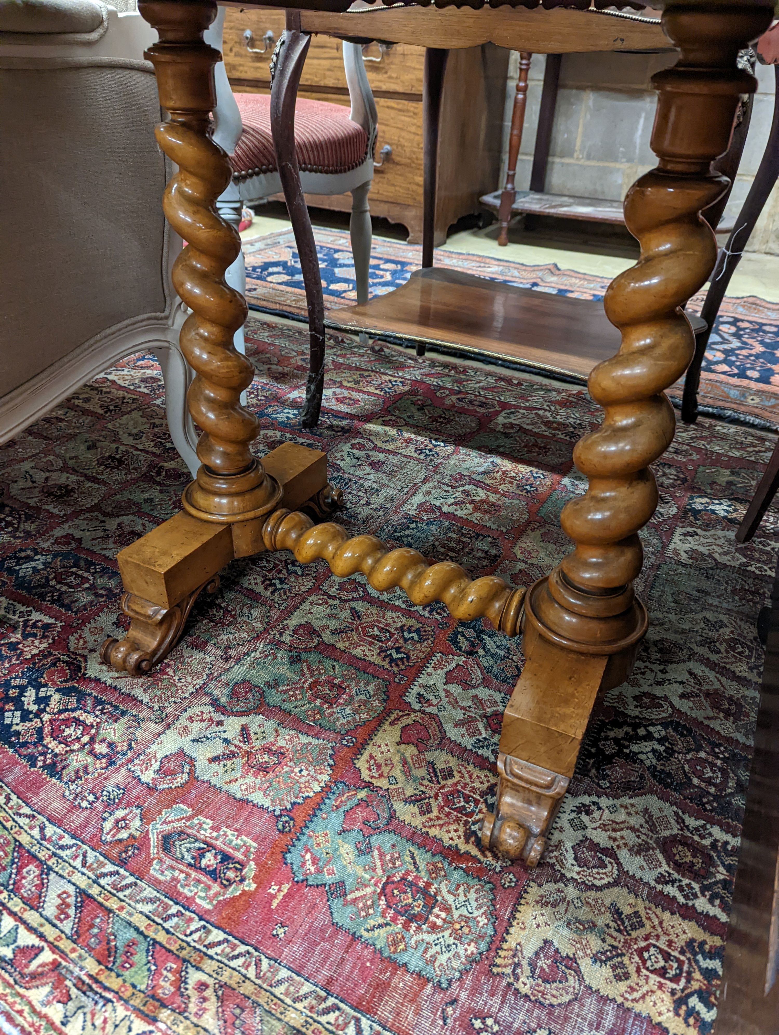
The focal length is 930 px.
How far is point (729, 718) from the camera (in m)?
1.98
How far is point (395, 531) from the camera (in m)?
2.48
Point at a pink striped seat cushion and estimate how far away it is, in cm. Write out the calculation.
Location: (310, 138)
Endpoints: (241, 134), (367, 141)
Size in the image = sqrt((367 - 241)^2 + (141 - 134)^2) = 126 px
Real size: about 42.0 cm
Distance = focal length * real size / size in the image = 930 * 42.0 / 126 = 310.0 cm
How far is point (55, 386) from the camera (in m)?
2.06
